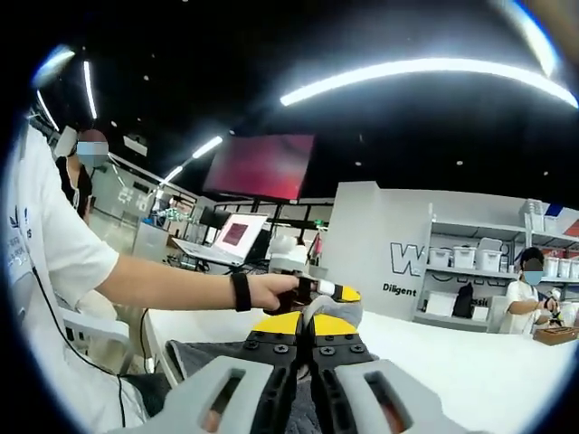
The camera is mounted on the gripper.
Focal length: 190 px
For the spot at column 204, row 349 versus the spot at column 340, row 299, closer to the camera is the spot at column 204, row 349.
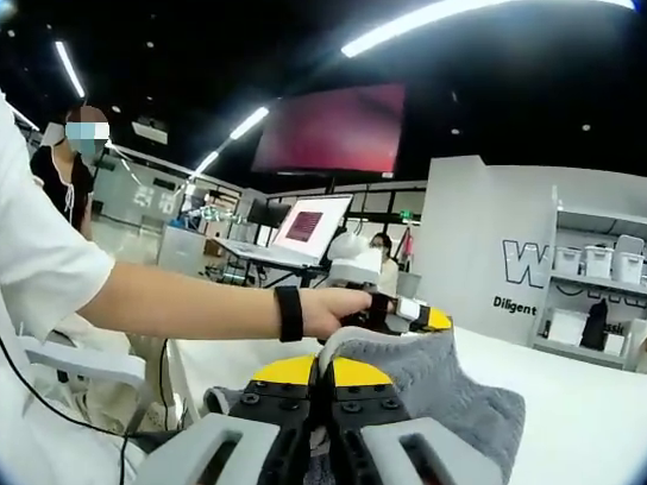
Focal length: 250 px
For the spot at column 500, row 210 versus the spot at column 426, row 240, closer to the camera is the spot at column 500, row 210.
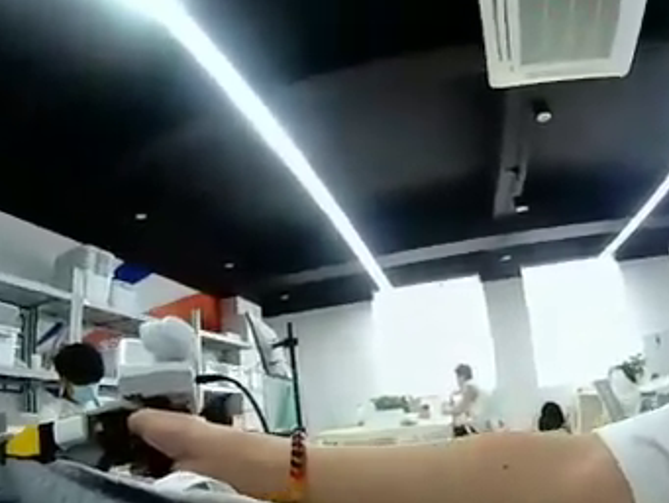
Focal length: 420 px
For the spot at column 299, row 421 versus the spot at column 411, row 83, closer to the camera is the spot at column 299, row 421.
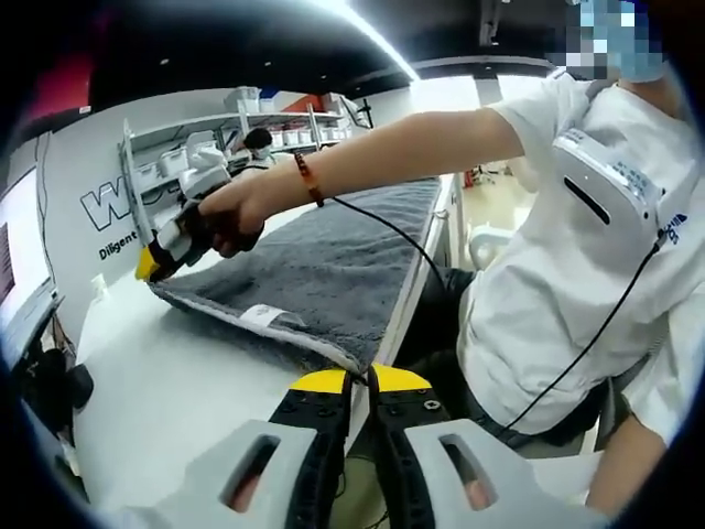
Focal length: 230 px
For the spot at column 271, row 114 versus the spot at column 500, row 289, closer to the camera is the spot at column 500, row 289.
